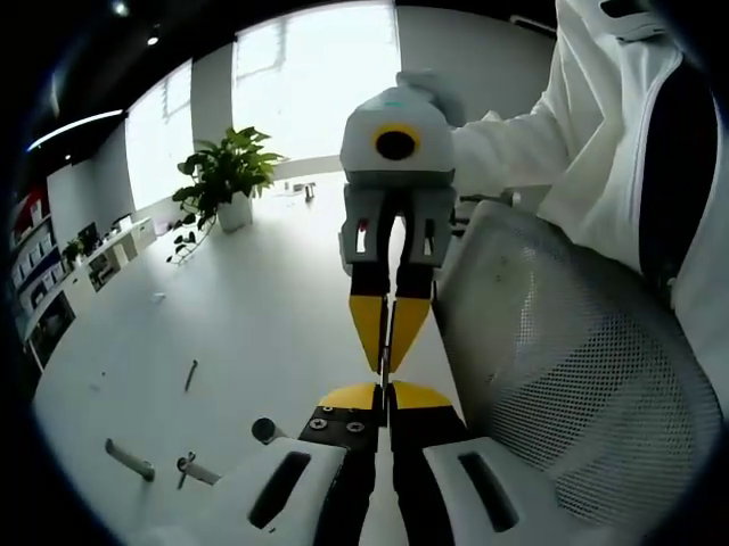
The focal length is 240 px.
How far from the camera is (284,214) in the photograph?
2.629 ft

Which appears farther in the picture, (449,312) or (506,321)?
(449,312)

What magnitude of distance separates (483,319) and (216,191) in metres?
0.776

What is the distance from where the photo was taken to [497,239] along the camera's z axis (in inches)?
9.95

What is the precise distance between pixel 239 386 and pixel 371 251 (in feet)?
0.726

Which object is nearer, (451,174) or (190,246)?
(451,174)

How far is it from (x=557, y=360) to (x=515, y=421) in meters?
0.069

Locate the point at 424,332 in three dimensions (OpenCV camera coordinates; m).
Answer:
(0.054, 0.068, 0.290)

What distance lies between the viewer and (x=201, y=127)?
5.637 feet

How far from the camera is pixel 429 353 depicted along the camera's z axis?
0.262 metres

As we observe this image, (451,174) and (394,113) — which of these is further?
(451,174)

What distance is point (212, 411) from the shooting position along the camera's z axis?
0.187 m

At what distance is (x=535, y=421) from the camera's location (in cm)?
14.8

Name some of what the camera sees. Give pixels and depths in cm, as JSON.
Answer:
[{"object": "potted plant", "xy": [229, 171], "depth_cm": 61.0}]

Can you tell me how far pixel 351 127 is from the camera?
12.1cm

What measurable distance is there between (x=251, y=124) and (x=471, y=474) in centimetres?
276.7

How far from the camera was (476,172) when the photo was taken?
8.36 inches

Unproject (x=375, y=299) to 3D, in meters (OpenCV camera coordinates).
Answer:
(-0.003, 0.013, 0.144)
